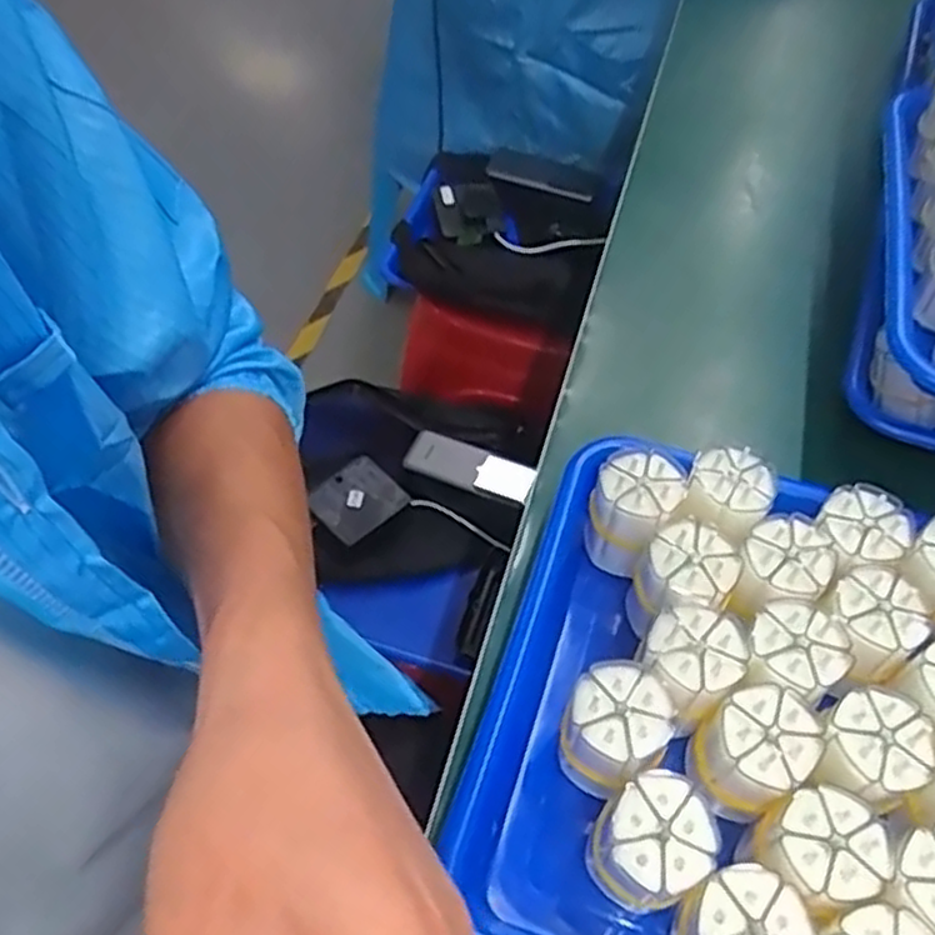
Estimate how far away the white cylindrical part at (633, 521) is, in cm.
39.7
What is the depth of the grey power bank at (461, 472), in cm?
80.2
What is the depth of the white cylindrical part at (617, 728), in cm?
34.0
